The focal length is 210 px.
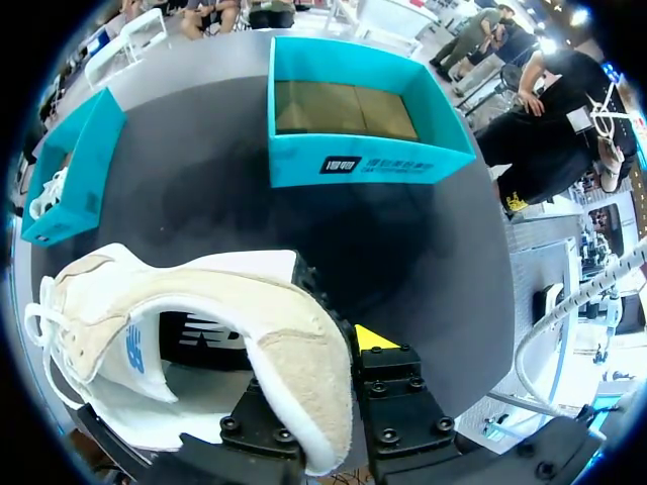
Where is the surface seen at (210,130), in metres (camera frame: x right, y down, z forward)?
(-0.257, -0.239, 0.325)

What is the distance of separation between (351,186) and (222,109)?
334 millimetres

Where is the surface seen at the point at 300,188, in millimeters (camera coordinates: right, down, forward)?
(-65, -106, 361)

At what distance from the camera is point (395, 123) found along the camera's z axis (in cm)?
44.5

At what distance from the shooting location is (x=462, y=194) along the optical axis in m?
0.484

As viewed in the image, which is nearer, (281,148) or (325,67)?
(281,148)

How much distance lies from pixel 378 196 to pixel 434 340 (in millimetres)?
326

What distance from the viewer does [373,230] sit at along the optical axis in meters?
0.388

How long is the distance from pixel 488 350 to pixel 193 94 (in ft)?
3.392

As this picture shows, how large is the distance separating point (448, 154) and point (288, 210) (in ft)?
0.972

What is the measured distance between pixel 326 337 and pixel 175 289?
64mm

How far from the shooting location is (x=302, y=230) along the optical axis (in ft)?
1.153

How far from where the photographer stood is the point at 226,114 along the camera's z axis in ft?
1.111

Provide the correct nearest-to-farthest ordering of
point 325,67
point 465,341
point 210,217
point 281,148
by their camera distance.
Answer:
point 281,148
point 210,217
point 325,67
point 465,341

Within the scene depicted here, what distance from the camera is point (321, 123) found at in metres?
0.385

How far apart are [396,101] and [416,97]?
59mm

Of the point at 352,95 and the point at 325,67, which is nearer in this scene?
the point at 325,67

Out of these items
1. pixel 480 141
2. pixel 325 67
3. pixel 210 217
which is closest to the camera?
pixel 210 217

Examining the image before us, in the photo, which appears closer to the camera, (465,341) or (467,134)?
(465,341)

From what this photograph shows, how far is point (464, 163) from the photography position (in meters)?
0.343

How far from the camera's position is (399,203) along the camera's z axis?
415mm

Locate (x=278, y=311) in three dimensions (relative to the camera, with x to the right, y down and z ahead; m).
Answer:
(-0.021, 0.022, 0.070)

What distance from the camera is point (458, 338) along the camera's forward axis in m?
0.414
